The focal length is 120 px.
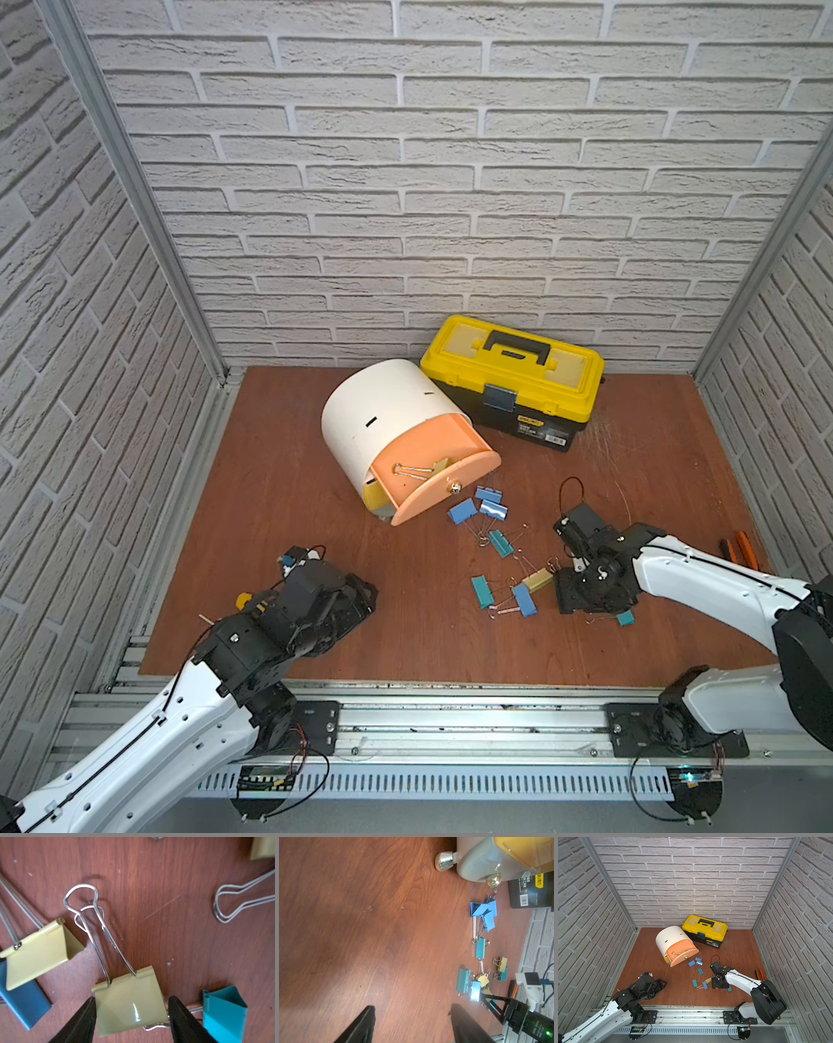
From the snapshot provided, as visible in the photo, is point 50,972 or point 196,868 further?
point 50,972

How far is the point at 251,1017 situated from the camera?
0.372 feet

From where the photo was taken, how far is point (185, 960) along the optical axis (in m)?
0.090

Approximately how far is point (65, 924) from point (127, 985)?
6.0 cm

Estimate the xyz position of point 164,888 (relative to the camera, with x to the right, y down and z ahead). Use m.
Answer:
(0.017, -0.030, 0.073)

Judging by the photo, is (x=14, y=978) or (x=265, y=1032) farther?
(x=265, y=1032)

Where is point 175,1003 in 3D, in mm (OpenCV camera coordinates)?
(29, 45, 91)

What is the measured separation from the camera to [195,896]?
0.075 meters

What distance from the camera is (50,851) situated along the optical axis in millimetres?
64

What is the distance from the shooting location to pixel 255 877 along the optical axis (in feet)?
0.235

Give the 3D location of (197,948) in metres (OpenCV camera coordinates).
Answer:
(0.044, 0.006, 0.087)

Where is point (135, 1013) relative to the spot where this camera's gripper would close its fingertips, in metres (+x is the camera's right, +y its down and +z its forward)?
(0.001, 0.000, -0.013)

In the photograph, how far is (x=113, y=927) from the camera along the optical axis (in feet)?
0.263

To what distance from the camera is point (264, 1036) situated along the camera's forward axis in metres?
0.123

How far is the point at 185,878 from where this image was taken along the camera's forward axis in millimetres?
71

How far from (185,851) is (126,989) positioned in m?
0.091

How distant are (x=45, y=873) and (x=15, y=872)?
18 mm

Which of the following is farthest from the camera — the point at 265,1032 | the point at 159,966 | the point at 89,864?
the point at 265,1032

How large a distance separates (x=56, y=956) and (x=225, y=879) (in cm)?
11.1

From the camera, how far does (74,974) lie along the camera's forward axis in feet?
0.303

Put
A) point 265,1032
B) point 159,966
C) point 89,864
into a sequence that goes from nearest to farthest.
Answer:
point 89,864, point 159,966, point 265,1032

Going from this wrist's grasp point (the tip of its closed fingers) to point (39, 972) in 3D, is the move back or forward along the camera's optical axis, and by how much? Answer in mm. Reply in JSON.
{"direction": "back", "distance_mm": 27}

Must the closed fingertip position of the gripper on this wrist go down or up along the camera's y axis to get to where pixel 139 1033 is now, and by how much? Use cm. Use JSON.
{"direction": "down", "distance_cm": 3.9}

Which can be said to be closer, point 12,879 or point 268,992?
point 12,879

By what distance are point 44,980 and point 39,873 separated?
7.5 cm

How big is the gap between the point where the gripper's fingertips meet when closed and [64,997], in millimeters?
62

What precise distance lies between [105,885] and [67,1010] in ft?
0.355
